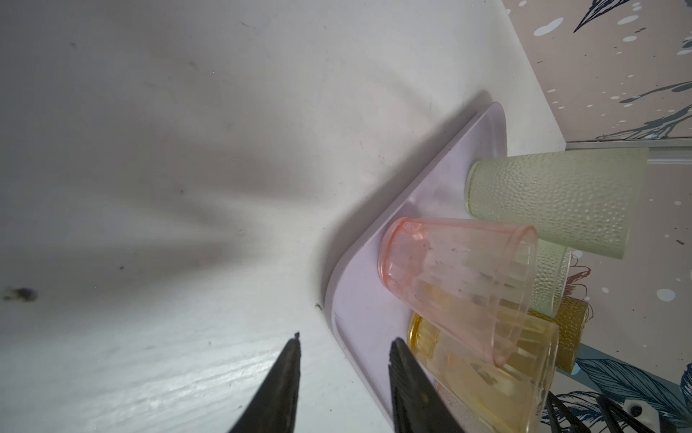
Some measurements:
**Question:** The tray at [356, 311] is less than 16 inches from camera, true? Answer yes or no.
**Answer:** yes

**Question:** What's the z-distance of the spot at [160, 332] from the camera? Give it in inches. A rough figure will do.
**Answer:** approximately 4 inches

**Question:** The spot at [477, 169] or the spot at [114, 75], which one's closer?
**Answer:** the spot at [114, 75]

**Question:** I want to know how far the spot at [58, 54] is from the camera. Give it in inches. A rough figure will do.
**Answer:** approximately 3 inches

